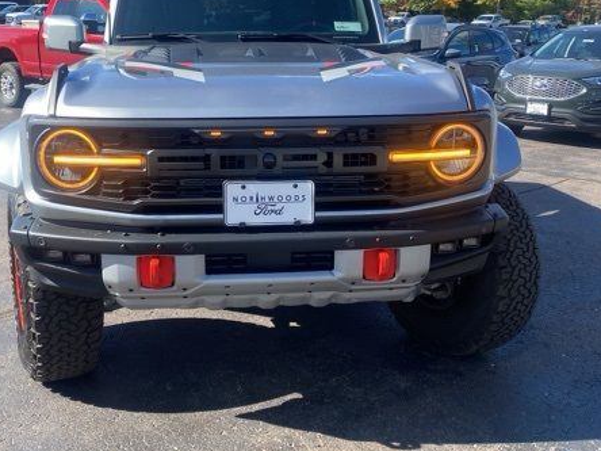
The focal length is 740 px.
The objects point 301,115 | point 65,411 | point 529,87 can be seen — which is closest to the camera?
point 301,115

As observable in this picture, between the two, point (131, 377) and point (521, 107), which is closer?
point (131, 377)

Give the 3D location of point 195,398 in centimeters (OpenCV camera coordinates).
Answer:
(-46, 76, 329)

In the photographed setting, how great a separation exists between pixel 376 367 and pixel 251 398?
2.22 feet

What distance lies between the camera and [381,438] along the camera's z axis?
305 cm

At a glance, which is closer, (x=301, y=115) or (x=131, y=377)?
(x=301, y=115)

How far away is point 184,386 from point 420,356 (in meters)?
1.19

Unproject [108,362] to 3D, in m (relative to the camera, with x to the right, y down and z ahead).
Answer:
(-0.93, 0.66, 3.61)

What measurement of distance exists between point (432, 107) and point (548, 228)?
12.0 ft

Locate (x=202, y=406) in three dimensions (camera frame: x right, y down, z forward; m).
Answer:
(-0.43, 0.78, 3.23)

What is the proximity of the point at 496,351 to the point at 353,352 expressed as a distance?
0.73 metres

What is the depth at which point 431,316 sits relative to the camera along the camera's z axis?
12.3 feet

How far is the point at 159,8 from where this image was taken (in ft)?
14.4

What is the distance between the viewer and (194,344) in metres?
3.82

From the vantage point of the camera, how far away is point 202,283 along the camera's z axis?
8.72ft

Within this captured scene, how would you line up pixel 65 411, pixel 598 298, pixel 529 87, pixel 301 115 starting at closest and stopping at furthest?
pixel 301 115, pixel 65 411, pixel 598 298, pixel 529 87

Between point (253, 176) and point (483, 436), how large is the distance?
143 centimetres

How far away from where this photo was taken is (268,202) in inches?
105

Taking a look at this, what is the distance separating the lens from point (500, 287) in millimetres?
3363

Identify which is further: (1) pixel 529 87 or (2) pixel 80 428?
(1) pixel 529 87

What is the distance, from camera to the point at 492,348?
142 inches

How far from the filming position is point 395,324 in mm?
4173

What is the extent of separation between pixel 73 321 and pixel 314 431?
3.60ft
